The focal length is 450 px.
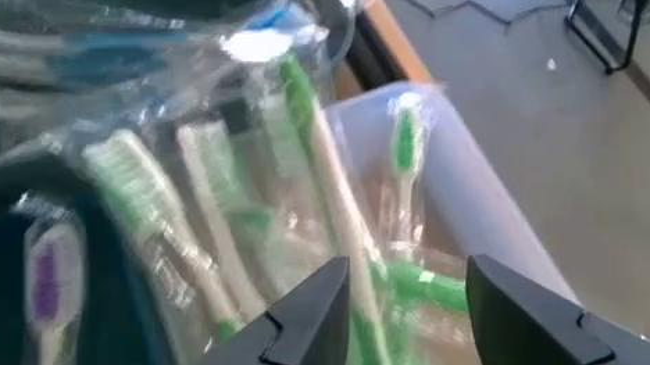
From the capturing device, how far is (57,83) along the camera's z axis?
0.750ft

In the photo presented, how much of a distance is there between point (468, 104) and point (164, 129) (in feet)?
4.335

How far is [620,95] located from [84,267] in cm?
167.5

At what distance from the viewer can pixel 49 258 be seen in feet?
0.454

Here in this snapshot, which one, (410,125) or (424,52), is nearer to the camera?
(410,125)

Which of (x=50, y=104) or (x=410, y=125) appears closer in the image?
(x=410, y=125)

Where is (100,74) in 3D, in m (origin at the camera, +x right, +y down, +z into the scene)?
(-0.106, -0.051, 0.227)

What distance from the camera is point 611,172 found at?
49.48 inches

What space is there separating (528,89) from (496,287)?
4.875ft

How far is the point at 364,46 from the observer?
0.256 m

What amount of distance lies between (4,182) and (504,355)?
14.7 centimetres

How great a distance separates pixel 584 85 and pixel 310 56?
1565 millimetres

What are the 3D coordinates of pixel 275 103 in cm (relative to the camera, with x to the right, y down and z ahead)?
(-1.5, -2.5, 14.7)

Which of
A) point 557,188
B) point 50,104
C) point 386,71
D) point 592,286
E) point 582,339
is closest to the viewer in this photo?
point 582,339

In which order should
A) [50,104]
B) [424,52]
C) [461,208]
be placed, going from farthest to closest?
1. [424,52]
2. [50,104]
3. [461,208]

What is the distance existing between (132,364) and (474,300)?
0.359ft

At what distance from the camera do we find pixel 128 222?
0.459ft

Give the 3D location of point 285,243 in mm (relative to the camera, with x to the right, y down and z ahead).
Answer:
(-13, 21, 153)

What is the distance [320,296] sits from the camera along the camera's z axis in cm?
8.0

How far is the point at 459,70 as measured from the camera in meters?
1.417

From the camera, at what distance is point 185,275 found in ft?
0.467

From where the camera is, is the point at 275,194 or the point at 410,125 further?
the point at 410,125

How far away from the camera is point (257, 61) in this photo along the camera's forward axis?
150 mm
